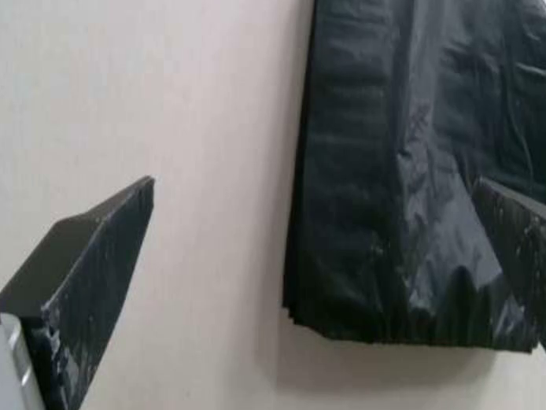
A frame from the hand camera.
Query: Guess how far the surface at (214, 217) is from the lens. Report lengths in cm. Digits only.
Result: 38.3
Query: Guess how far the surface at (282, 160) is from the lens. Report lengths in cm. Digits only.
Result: 39.0
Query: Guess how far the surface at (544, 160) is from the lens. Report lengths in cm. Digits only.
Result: 41.3
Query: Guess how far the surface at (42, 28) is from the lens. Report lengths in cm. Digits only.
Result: 34.3
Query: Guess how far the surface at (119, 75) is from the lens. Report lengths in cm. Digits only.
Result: 35.7
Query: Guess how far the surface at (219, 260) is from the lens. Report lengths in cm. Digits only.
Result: 38.8
